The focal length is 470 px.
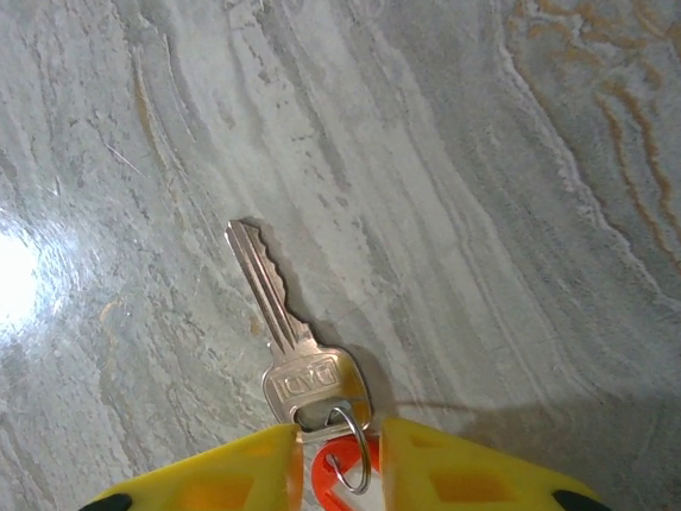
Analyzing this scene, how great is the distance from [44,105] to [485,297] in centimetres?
12.2

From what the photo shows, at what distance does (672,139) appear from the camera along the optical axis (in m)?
0.07

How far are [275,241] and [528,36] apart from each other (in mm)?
60

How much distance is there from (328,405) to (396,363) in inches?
0.77

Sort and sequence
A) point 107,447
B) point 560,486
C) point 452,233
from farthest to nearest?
1. point 107,447
2. point 452,233
3. point 560,486

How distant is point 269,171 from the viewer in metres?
0.10

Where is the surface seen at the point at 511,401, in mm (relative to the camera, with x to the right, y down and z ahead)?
(32, 27, 85)

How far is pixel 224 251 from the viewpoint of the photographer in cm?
10.7

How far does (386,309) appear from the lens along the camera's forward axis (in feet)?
0.30

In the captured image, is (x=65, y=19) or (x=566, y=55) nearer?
(x=566, y=55)

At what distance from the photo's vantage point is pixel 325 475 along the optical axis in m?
0.10

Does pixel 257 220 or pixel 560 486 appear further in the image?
pixel 257 220

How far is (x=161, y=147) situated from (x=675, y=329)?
0.356ft

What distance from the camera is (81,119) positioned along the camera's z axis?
118 millimetres

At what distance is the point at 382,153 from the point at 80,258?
92 millimetres

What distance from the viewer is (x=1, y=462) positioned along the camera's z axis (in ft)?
0.54

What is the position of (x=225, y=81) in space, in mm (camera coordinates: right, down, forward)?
(-24, -37, 99)

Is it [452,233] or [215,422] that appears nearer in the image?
[452,233]

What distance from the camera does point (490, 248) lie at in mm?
83

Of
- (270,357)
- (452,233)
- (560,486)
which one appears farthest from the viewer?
(270,357)

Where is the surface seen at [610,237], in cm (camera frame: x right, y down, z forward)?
(4.3, -0.3, 7.5)

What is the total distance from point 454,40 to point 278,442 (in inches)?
2.96

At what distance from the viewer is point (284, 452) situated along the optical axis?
0.08 meters
